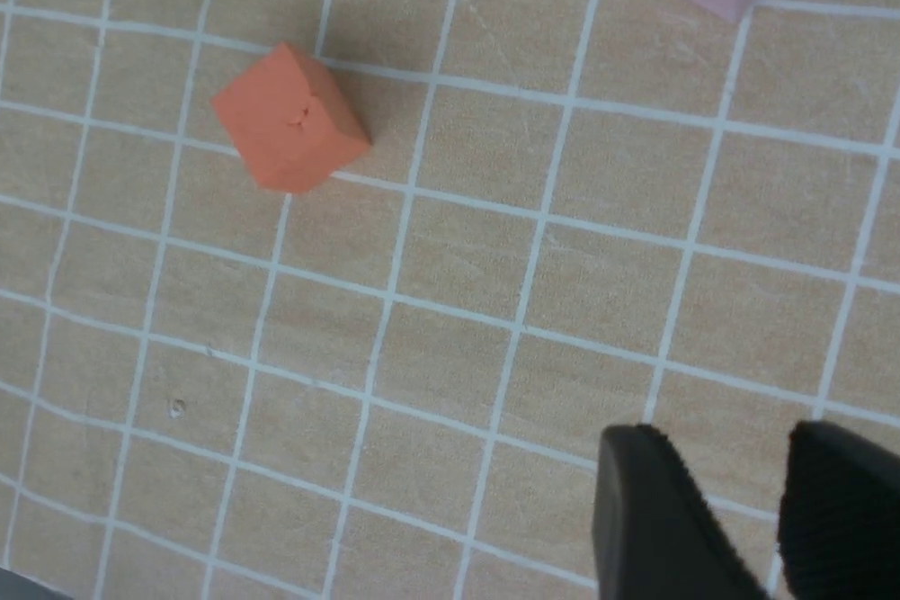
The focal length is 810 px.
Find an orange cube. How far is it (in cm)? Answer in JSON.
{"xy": [287, 118], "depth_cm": 27.4}
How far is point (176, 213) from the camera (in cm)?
32.7
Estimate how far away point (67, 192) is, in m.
0.342
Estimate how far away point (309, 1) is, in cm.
30.7
